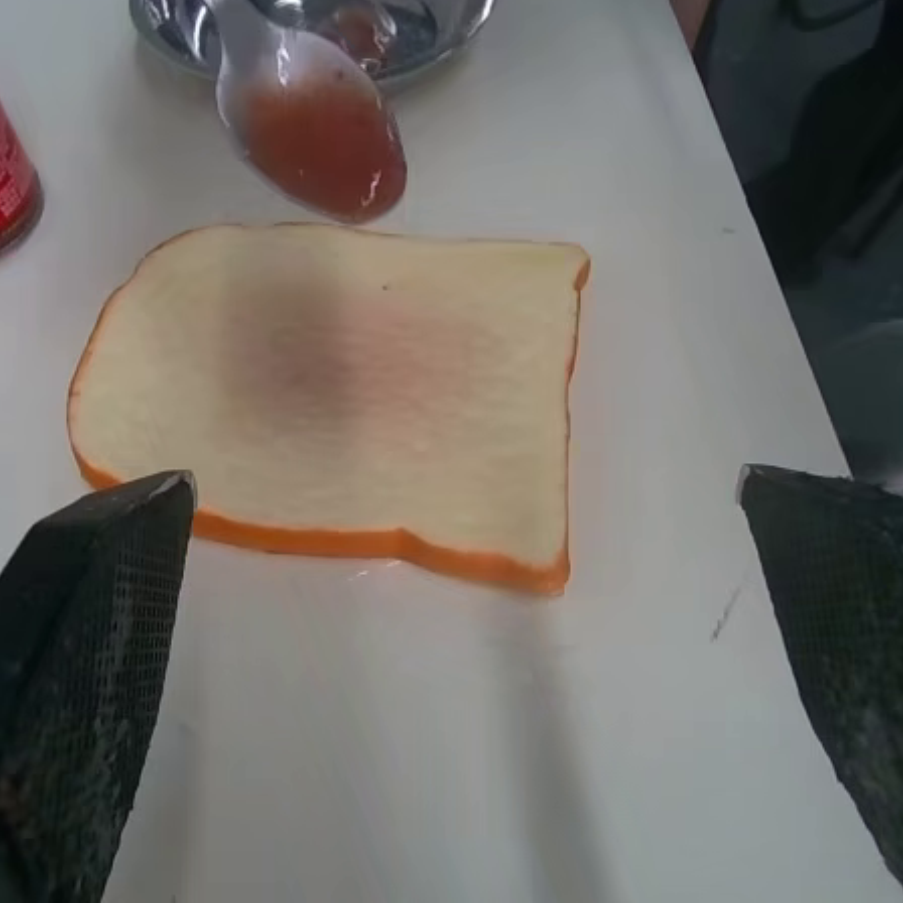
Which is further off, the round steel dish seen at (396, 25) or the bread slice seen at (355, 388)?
round steel dish
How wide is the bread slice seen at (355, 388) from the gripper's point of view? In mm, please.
131
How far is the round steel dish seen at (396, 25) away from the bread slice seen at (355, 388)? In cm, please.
18.3
